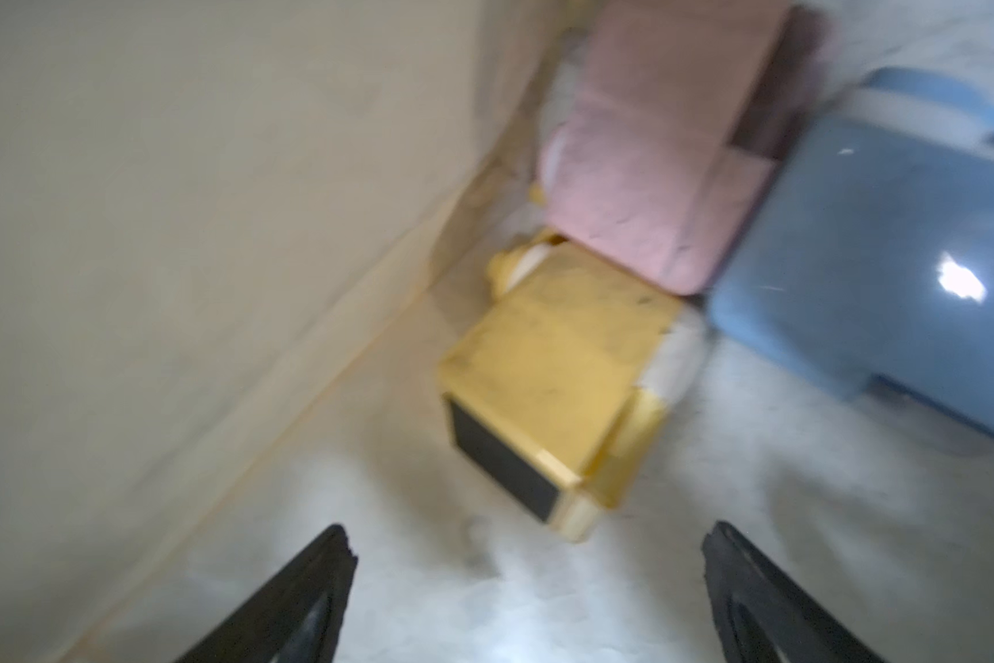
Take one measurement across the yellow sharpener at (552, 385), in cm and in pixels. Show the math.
Physical span ≈ 9.0 cm
Edge pixels: (495, 482), (623, 269)
Apparent span = √((623 - 495)² + (482 - 269)²) = 249 px
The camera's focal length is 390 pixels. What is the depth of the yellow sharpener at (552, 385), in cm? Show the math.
Depth = focal length × physical span / apparent span = 390 × 9.0 / 249 = 14.1 cm
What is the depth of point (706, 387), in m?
0.150
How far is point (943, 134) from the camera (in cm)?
10.3
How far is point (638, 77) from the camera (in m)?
0.129
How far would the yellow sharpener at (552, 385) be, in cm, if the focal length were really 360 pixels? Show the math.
Depth = focal length × physical span / apparent span = 360 × 9.0 / 249 = 13.0 cm
